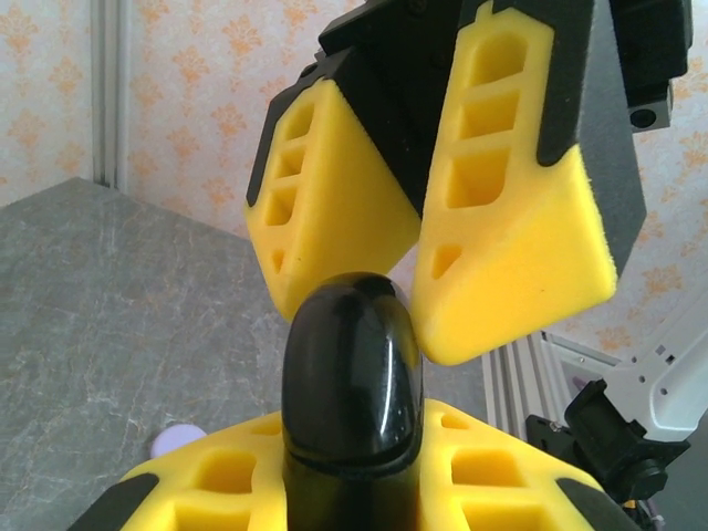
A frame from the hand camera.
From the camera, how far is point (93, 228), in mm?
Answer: Depth: 613 millimetres.
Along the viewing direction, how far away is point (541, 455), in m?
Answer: About 0.067 metres from the camera.
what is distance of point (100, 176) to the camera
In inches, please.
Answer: Maybe 29.4 inches.
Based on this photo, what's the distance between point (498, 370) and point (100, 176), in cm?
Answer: Best guess: 72.8 centimetres.
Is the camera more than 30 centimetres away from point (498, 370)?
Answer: Yes
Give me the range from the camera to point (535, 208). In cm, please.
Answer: About 6.5 centimetres.
